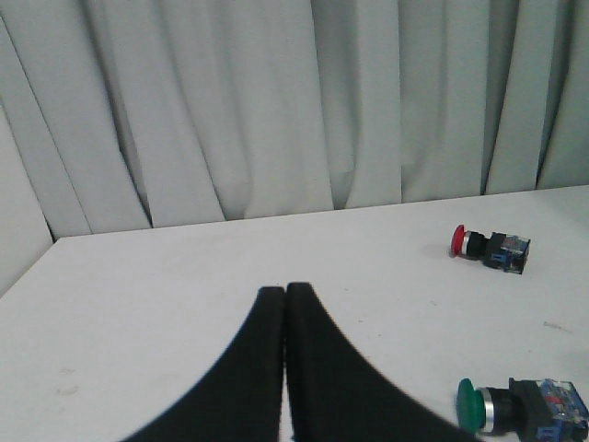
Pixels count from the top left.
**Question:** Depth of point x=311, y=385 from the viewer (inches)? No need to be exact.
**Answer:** I'd estimate 3 inches.

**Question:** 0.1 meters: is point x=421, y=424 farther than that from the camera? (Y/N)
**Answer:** N

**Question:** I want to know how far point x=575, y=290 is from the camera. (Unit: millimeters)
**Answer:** About 457 millimeters from the camera.

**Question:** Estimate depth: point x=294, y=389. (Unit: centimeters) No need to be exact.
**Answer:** Somewhere near 9 centimeters.

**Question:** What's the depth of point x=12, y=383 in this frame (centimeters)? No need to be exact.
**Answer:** Depth: 41 centimeters.

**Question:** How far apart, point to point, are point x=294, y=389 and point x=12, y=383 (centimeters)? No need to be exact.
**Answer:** roughly 43 centimeters

